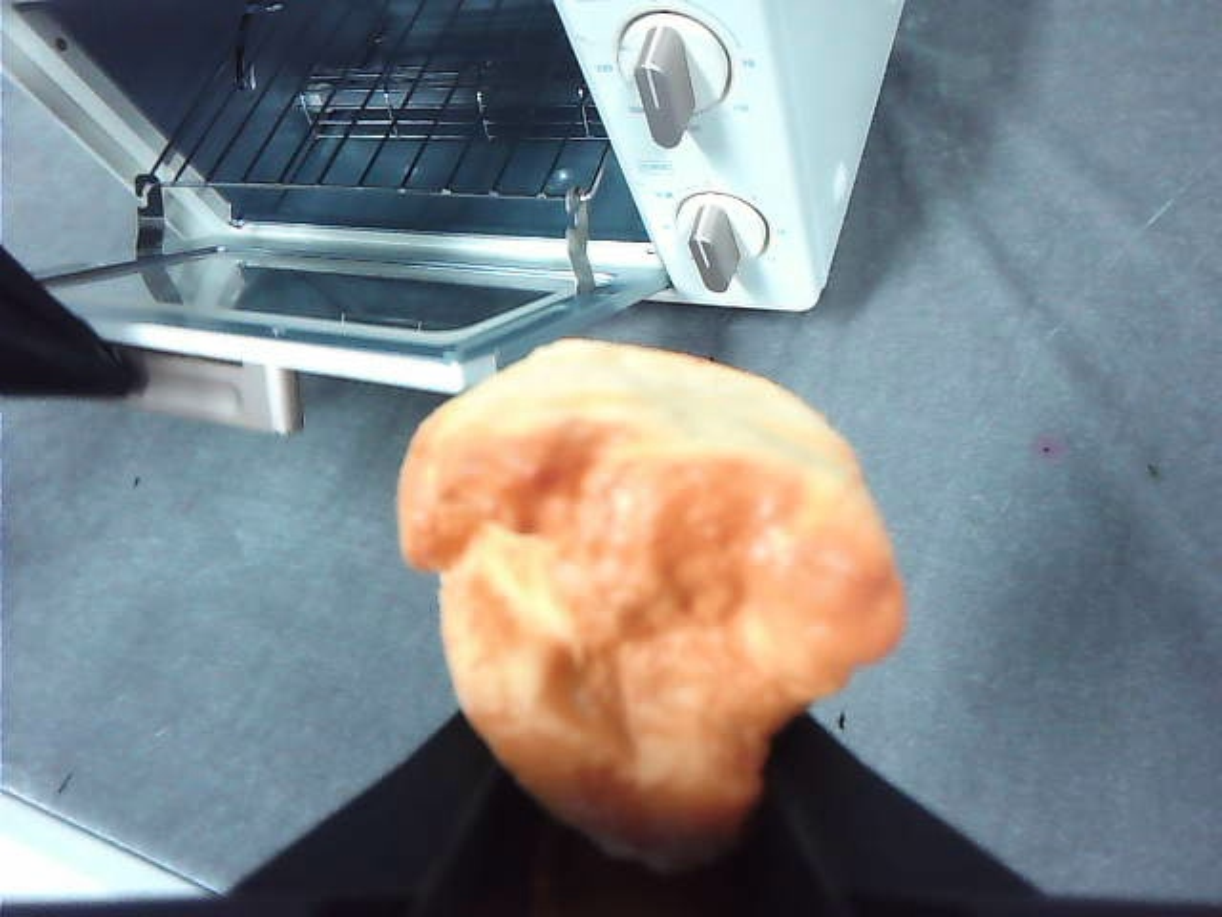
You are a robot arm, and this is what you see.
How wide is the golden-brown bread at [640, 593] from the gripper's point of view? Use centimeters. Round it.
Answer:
Around 4 cm, I'd say.
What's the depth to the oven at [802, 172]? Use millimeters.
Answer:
I'd estimate 304 mm.
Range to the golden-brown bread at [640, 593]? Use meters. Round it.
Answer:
0.07 m or so.
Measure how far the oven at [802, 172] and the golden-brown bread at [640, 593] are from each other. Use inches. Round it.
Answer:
The distance is about 10 in.
